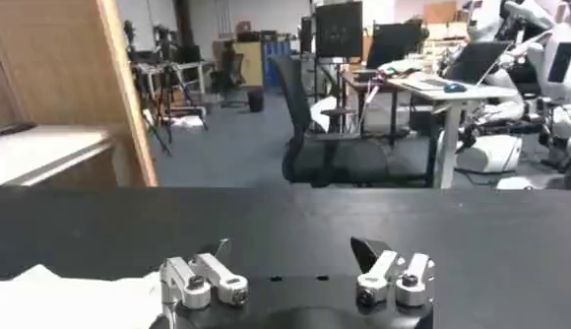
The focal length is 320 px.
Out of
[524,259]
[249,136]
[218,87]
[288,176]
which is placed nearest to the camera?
[524,259]

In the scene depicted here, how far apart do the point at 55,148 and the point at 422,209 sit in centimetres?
105.9

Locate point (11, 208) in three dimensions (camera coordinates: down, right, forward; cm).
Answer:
(8.0, -50.4, 56.8)

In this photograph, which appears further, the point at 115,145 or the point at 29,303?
the point at 115,145

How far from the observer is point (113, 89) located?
4.694ft

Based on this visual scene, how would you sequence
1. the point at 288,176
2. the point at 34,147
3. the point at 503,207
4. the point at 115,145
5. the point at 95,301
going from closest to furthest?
the point at 95,301
the point at 503,207
the point at 34,147
the point at 115,145
the point at 288,176

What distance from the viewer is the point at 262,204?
0.537 m

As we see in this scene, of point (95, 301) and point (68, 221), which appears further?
point (68, 221)

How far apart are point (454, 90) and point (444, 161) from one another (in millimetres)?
355

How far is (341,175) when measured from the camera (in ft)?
5.112

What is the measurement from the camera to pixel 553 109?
1.264 metres

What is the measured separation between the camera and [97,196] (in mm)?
603

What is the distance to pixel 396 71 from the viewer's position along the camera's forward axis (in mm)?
2194

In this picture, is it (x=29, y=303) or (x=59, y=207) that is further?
(x=59, y=207)

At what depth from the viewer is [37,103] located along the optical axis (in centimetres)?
140.3

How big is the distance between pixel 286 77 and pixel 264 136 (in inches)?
99.40

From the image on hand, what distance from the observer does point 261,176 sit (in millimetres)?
2816

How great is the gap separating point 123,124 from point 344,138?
0.937 m

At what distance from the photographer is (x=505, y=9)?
249.3 centimetres

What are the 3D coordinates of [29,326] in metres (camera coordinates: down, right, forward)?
(0.146, -0.231, 0.279)

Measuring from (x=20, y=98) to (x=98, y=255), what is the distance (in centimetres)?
140.9

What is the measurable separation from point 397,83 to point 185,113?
12.740 ft

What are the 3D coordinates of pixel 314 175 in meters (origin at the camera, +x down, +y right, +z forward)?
(0.055, 0.141, 1.577)
